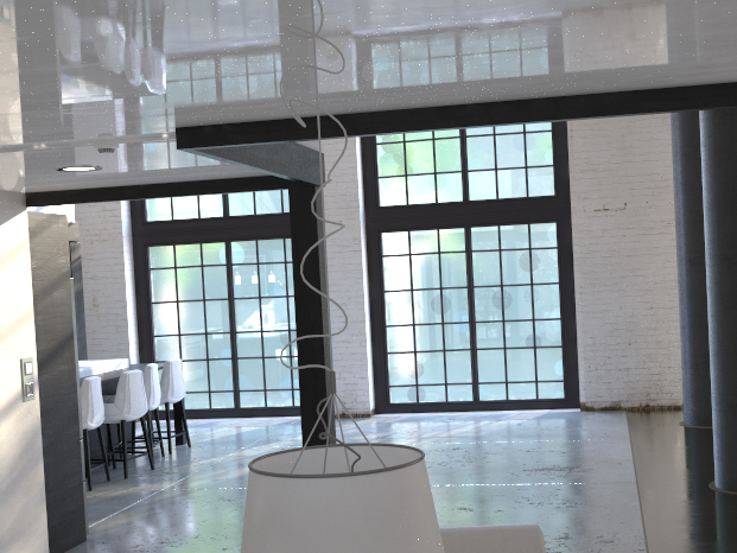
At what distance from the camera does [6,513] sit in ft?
19.9

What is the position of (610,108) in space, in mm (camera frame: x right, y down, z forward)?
(866, -600, 3753)

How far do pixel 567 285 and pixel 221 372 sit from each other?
4.44 meters

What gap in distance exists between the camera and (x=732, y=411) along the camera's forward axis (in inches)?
289

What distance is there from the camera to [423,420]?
39.2 feet

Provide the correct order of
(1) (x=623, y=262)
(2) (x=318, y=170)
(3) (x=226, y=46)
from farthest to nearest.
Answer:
1. (1) (x=623, y=262)
2. (2) (x=318, y=170)
3. (3) (x=226, y=46)

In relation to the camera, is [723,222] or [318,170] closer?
[318,170]

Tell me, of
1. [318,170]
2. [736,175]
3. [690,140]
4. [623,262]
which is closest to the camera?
[318,170]

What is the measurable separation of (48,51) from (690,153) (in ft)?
28.3

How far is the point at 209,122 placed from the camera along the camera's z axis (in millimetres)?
4031

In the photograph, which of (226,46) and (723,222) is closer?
(226,46)

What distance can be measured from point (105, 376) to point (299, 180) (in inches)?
193

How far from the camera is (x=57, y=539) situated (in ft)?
22.1

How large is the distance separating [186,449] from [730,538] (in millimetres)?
6175

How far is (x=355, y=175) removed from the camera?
12.5 m

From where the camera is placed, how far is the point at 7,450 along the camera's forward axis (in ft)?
20.0

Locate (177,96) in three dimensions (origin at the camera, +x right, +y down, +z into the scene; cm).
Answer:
(-62, -58, 345)

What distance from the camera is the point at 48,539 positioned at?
21.2 feet

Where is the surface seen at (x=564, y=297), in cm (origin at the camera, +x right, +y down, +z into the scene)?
(230, 24, 1226)

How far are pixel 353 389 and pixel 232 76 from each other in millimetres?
9611

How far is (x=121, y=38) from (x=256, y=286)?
34.7ft

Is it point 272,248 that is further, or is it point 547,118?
point 272,248

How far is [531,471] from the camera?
8.57m
